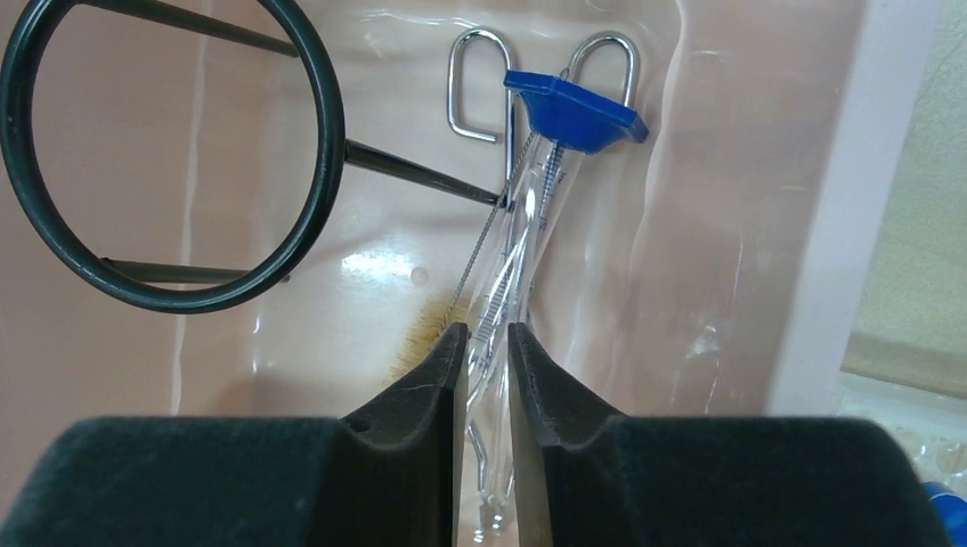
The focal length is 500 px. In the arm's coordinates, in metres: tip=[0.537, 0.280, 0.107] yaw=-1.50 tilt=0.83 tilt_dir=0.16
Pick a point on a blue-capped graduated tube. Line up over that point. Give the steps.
Blue-capped graduated tube: pixel (582, 122)
Spot straight below the gripper: (504, 306)
Offset right in the image ≈ 0.030 m
Offset up in the image ≈ 0.068 m
Image right, in the arm's axes = (cos(yaw), sin(yaw)) = (cos(-1.50), sin(-1.50)) = (0.071, -0.997)
Image up, in the arm's axes = (-sin(yaw), cos(yaw)) = (0.997, 0.071)
Move = offset right × image right + offset up × image up = 0.030 × (0.071, -0.997) + 0.068 × (0.997, 0.071) = (0.070, -0.025) m
New position = tip + move = (0.537, 0.280) + (0.070, -0.025) = (0.607, 0.255) m
Length of the move = √(0.070² + (-0.025)²) = 0.074 m
Lined up before moving (within 0.02 m)? 0.074 ≥ 0.02, so no
